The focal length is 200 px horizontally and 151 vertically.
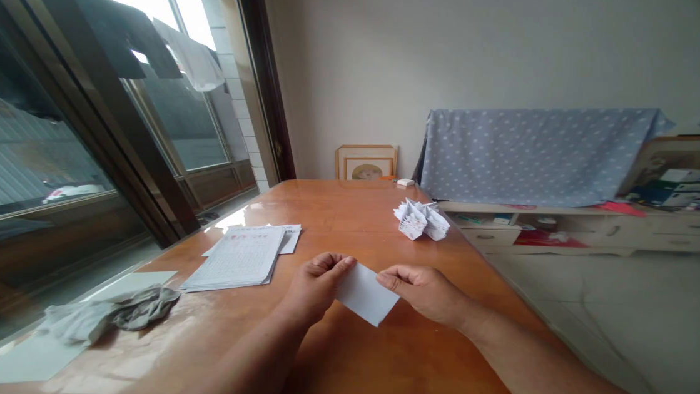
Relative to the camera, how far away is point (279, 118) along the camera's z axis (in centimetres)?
131.3

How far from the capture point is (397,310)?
308mm

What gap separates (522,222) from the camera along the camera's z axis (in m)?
1.624

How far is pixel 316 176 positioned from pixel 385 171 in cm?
57.9

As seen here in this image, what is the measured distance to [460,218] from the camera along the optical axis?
5.045ft

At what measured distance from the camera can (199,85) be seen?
1.933m

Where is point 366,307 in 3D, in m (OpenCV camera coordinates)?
(0.024, 0.213, 0.274)

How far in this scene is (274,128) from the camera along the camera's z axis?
1.330m

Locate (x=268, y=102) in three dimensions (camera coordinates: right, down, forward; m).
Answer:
(-0.481, -0.736, 1.247)

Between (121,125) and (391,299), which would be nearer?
(391,299)

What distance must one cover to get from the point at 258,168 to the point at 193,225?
92.9 centimetres

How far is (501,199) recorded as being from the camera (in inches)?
60.35

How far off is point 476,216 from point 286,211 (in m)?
1.460

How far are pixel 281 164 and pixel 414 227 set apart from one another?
1222mm

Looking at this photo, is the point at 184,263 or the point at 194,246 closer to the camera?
the point at 184,263

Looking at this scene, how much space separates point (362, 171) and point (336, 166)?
0.216 metres

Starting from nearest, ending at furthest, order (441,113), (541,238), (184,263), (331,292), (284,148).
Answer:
(331,292) → (184,263) → (441,113) → (284,148) → (541,238)

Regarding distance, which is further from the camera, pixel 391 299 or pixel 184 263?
pixel 184 263

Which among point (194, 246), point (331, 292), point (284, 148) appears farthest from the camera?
point (284, 148)

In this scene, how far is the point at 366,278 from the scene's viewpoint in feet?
0.964

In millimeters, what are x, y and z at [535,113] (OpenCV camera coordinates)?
(1087, -650, 1199)

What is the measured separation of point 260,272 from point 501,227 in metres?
1.702

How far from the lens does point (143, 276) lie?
1.420 ft
